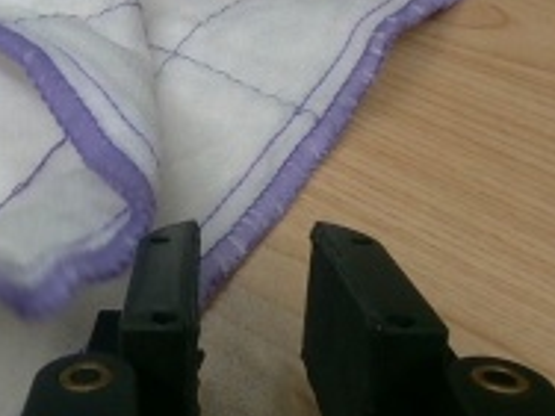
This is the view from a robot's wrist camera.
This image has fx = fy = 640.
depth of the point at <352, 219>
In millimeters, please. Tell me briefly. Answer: The point at <352, 219> sits about 142 millimeters away.
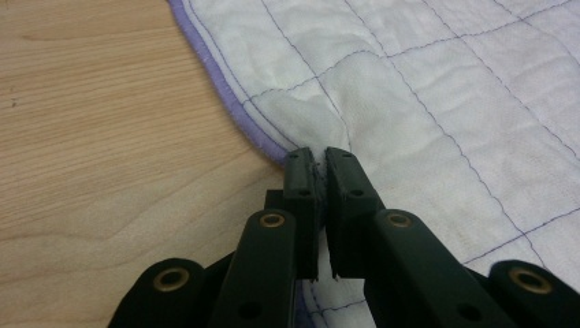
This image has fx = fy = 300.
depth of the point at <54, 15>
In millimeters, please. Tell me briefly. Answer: The point at <54, 15> sits about 145 millimeters away.
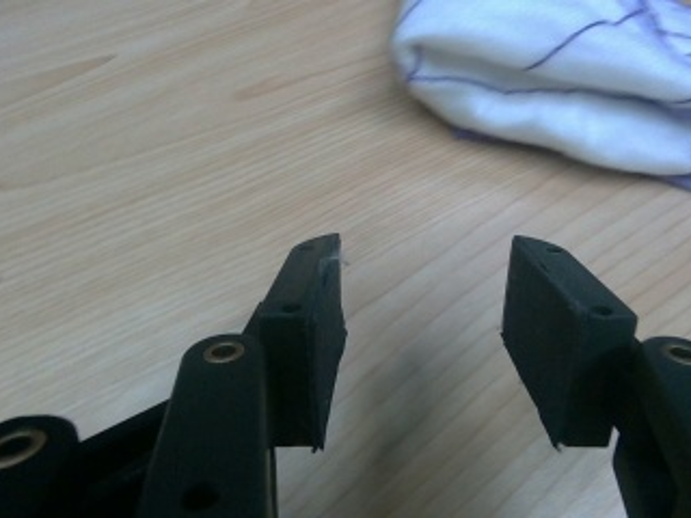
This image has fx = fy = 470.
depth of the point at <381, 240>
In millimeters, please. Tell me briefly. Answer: The point at <381, 240> sits about 149 millimeters away.
